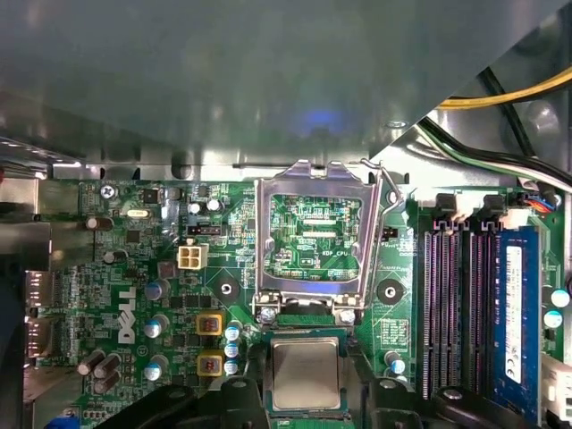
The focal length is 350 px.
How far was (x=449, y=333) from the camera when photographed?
157 mm

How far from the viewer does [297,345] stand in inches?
6.05

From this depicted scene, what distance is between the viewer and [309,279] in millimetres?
160

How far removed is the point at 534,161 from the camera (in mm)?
158

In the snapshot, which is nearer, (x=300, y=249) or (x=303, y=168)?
(x=303, y=168)

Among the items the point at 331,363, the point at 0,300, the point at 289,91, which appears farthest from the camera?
the point at 331,363

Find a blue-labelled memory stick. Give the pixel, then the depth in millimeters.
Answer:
[513,313], 140 millimeters

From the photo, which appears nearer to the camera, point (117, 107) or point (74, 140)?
point (117, 107)

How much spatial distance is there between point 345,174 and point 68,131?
9.4 cm

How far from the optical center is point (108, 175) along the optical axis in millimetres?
170

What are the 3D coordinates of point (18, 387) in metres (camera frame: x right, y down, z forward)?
(-0.086, 0.054, 0.112)

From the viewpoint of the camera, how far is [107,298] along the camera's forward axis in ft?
0.535

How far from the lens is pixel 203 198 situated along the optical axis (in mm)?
163

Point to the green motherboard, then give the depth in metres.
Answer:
[134, 269], 0.163 metres

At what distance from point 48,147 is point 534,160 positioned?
0.205 metres

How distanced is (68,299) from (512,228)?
19.8cm

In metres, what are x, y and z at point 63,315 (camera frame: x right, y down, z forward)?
(-0.104, 0.045, 0.163)

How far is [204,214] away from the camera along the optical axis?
0.162 meters

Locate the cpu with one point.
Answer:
(307, 374)
